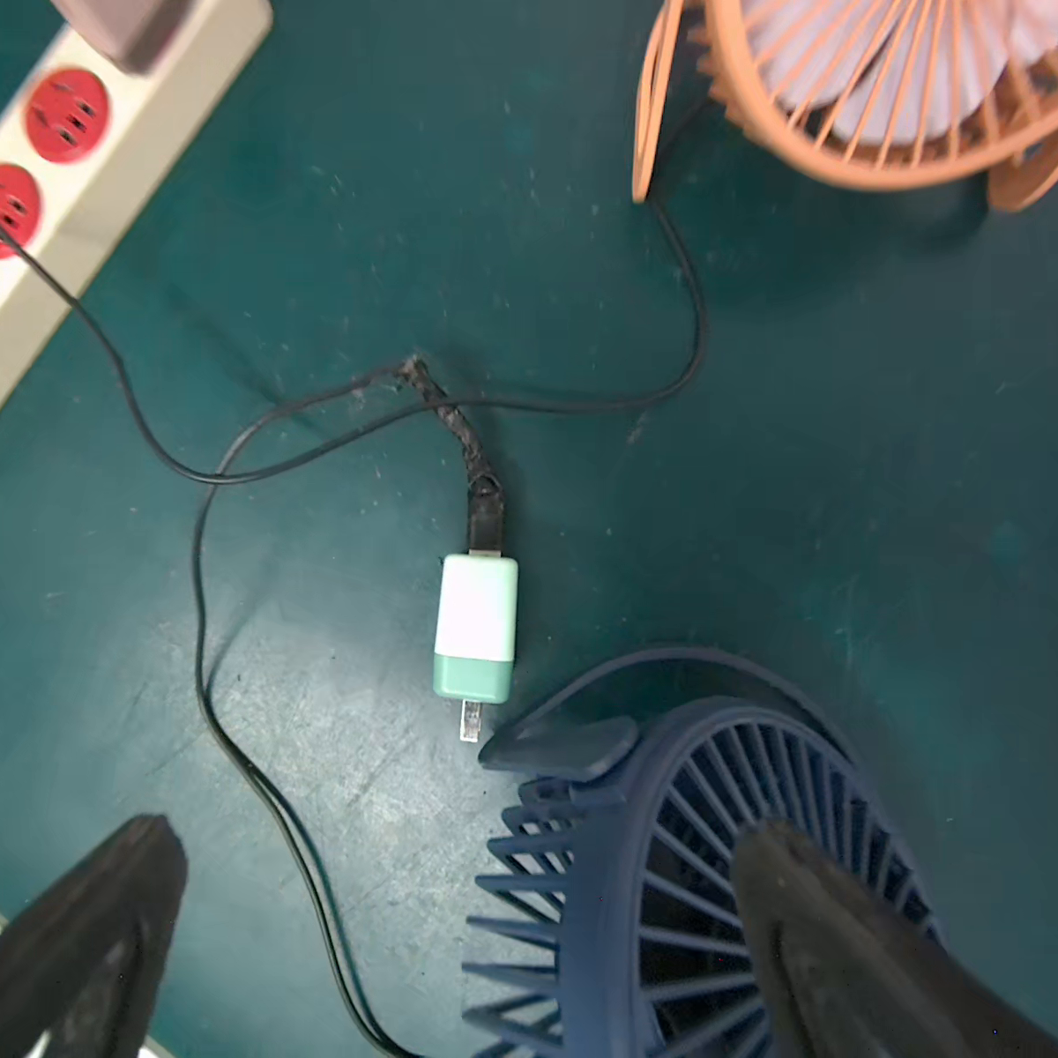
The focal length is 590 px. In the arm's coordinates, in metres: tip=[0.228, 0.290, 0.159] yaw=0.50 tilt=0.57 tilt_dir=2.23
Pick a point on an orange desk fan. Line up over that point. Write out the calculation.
Orange desk fan: at (894, 93)
Spot straight below the gripper: (480, 712)
Offset right in the image ~ 0.129 m
Offset up in the image ~ 0.182 m
Image right, in the arm's axes = (cos(yaw), sin(yaw)) = (cos(0.50), sin(0.50)) = (0.878, 0.479)
Image up, in the arm's axes = (-sin(yaw), cos(yaw)) = (-0.479, 0.878)
Move = offset right * image right + offset up * image up = 0.129 * (0.878, 0.479) + 0.182 * (-0.479, 0.878) = (0.026, 0.222) m
Target = tip + move = (0.228, 0.290) + (0.026, 0.222) = (0.254, 0.512) m
Distance to move = sqrt(0.026**2 + 0.222**2) = 0.224 m
Lined up to begin with (within 0.02 m)? 0.224 >= 0.02, so no
